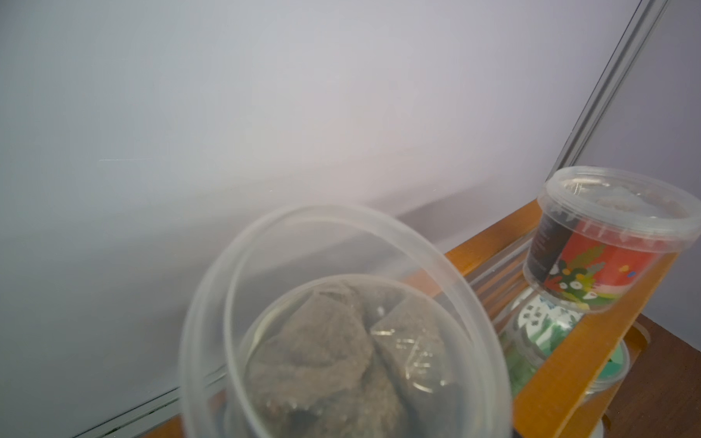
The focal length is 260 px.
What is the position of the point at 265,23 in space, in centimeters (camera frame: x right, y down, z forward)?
(-6.9, -14.9, 22.4)

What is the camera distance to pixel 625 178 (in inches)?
6.35

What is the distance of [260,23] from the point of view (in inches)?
8.75

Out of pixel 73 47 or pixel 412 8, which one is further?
pixel 412 8

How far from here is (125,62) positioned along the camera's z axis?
0.639ft

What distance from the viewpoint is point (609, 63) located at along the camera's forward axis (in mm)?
502

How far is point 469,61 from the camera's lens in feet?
1.128

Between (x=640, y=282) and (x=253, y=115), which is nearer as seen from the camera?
(x=640, y=282)

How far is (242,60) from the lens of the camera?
0.228 m

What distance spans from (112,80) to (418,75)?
288 millimetres

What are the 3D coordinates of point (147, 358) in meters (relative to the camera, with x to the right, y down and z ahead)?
(-0.269, 0.173, 0.338)

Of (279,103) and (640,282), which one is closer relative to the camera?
(640,282)

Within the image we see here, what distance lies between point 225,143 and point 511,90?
0.416 meters

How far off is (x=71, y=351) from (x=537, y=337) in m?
0.466

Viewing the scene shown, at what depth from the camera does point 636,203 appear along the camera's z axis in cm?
14.7

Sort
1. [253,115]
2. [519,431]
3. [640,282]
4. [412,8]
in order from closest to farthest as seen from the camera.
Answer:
[519,431], [640,282], [253,115], [412,8]

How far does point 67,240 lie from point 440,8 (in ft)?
1.368

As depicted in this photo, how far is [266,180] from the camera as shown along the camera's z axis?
11.51 inches

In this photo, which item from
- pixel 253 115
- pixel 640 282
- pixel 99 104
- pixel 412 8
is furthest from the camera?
pixel 412 8

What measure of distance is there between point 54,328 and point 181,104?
0.828 feet

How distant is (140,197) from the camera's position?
241 millimetres

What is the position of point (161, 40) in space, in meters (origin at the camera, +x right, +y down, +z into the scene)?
(-0.137, -0.121, 0.199)

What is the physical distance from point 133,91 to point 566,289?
328mm
